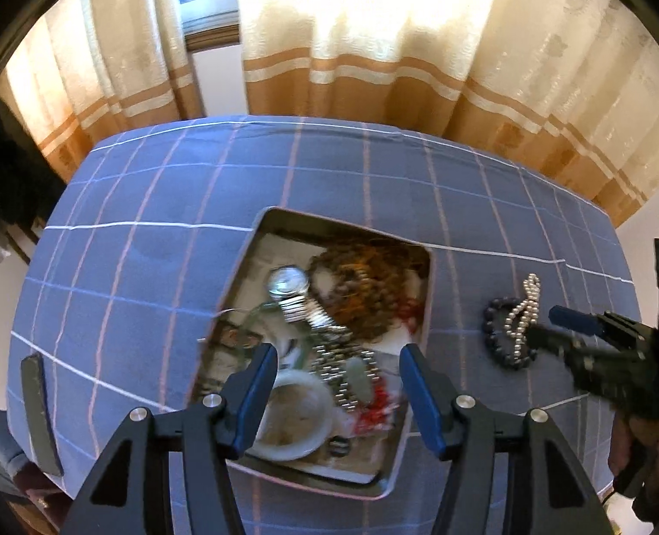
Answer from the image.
camera range to point (166, 354):
19.5 cm
viewer distance to point (388, 170):
30.7 cm
point (550, 355) z-depth:
21.2 cm
camera depth of point (174, 433):
6.0 cm
point (240, 337) z distance from camera:
20.3 cm
